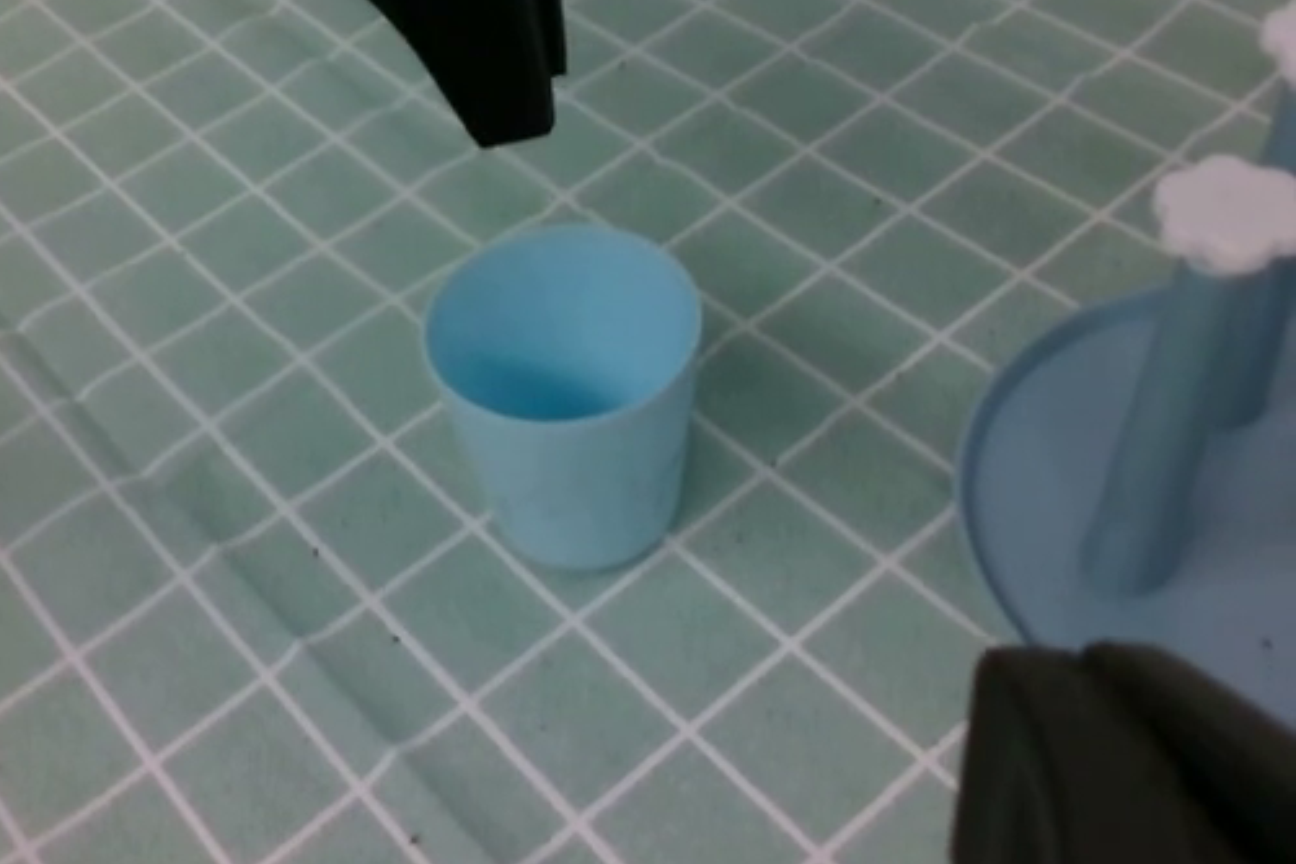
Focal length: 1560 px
Side to side, the width of the cup is about 6.7 centimeters.
The actual length of the cup is close to 10.2 centimeters.
